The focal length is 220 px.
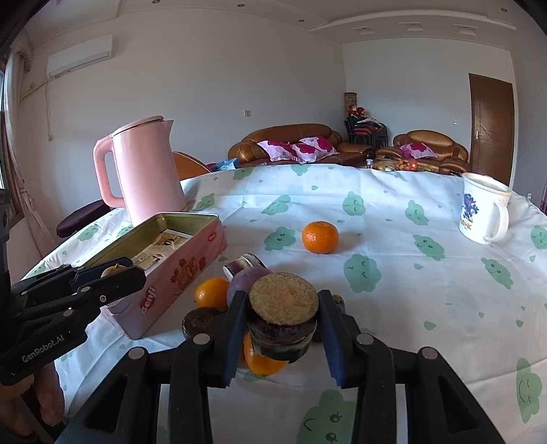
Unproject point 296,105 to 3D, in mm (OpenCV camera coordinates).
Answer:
(369, -1943, 3313)

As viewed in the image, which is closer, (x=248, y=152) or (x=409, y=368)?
(x=409, y=368)

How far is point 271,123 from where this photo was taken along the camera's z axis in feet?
10.158

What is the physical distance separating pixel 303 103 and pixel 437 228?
370.2 cm

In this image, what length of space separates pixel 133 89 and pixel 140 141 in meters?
2.330

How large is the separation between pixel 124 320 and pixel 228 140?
287.2cm

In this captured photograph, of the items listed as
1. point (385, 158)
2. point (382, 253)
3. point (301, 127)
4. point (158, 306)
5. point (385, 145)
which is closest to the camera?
point (158, 306)

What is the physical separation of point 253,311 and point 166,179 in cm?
40.3

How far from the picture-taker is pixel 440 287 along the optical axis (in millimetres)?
186

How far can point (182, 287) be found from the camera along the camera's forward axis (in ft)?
0.789

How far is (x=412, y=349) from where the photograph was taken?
0.441ft

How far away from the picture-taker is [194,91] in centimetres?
225.7

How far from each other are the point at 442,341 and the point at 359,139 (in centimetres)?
421.3

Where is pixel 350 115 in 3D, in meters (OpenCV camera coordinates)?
(1.468, -2.105, 3.798)

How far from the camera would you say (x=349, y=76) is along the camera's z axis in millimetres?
3809

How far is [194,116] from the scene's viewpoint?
236.8 centimetres

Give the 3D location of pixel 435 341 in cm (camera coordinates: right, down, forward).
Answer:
(13.9, 10.0, 13.2)

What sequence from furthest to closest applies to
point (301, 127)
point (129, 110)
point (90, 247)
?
point (301, 127) > point (129, 110) > point (90, 247)

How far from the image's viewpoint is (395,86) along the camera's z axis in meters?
3.180

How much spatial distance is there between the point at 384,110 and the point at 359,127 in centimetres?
72.6

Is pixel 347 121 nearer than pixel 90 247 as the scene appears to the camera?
No

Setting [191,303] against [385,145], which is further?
[385,145]

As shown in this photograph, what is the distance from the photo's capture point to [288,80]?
3080 millimetres
